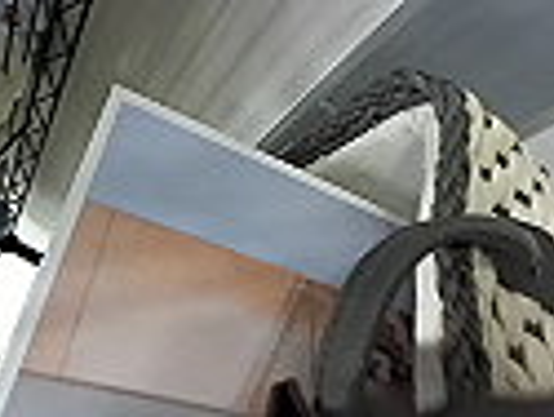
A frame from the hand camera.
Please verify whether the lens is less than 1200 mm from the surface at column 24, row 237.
Yes.
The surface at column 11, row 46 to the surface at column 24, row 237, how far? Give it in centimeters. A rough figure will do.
Roughly 54 cm in a straight line.
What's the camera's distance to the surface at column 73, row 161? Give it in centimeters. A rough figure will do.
I'd estimate 52 cm.
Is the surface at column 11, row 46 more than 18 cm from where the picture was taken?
Yes.
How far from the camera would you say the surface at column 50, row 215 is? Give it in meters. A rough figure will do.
Maybe 0.62 m.
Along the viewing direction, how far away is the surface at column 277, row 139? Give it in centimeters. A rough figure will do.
About 36 cm from the camera.
